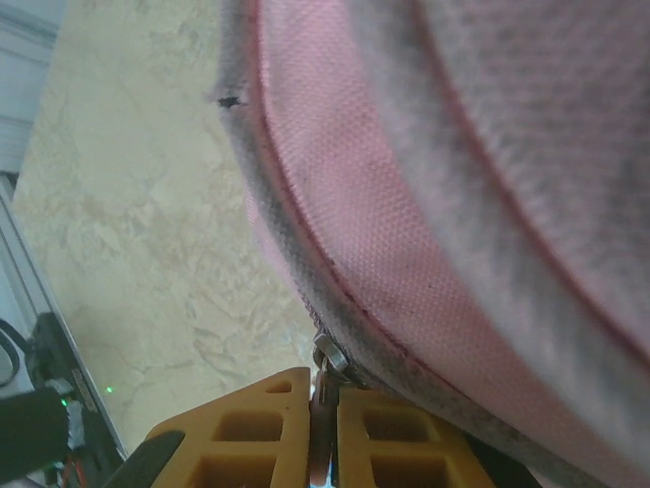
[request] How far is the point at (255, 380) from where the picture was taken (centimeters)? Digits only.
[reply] 22.1
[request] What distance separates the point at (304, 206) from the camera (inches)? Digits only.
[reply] 2.5
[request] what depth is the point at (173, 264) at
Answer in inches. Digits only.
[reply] 10.5
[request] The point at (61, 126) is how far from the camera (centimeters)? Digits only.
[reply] 37.1
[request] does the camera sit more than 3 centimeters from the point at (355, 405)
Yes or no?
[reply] Yes.
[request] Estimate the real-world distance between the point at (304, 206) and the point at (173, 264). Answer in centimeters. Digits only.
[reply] 22.5
